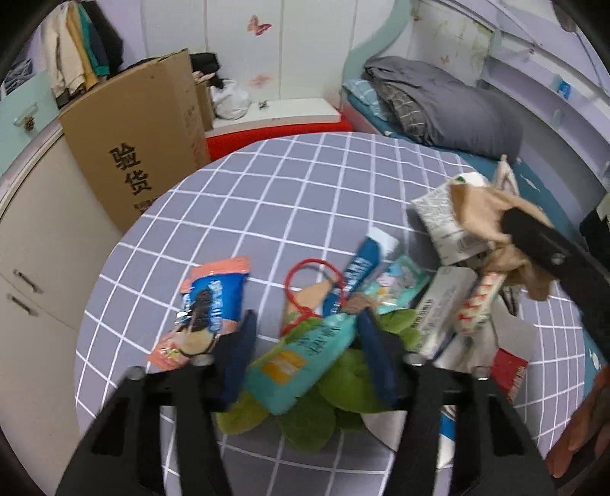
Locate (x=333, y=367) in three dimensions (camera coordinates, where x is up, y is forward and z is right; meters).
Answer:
(-0.051, 0.098, 0.012)

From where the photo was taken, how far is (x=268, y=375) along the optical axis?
0.093 meters

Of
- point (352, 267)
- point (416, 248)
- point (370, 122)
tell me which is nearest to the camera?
point (352, 267)

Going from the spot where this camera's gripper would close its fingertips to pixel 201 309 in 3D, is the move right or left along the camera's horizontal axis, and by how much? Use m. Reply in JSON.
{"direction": "left", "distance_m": 0.065}

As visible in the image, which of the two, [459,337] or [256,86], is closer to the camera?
[459,337]

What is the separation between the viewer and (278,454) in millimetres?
97

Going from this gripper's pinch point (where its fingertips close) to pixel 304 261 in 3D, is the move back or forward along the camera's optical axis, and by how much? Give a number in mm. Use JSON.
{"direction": "forward", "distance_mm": 40}

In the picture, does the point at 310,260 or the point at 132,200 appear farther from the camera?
the point at 132,200

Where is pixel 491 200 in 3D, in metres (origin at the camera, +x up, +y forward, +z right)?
(0.028, 0.089, 0.094)

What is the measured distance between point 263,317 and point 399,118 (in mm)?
989

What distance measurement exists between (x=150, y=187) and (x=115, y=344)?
769 millimetres

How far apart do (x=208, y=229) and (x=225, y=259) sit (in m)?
0.048

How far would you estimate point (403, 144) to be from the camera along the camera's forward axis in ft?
0.929

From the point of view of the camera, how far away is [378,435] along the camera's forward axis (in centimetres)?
10.0

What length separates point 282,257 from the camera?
6.84 inches

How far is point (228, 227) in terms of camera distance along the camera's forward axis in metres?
0.188

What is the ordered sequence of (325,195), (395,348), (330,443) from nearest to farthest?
1. (395,348)
2. (330,443)
3. (325,195)

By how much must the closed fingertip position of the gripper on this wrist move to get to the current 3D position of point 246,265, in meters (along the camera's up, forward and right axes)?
(0.028, 0.021, -0.039)

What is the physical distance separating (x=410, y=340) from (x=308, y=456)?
8.9cm

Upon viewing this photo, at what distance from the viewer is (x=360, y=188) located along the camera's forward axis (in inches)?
8.76

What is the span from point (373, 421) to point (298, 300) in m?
0.089

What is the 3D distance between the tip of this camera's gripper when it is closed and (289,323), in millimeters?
12

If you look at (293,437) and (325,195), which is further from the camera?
(325,195)

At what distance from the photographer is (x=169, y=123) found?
53.3 cm

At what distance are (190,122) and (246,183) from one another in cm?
66.0

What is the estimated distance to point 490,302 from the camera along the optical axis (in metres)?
0.084

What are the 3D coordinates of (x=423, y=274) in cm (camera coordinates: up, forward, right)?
(-1.5, 16.1, 8.8)
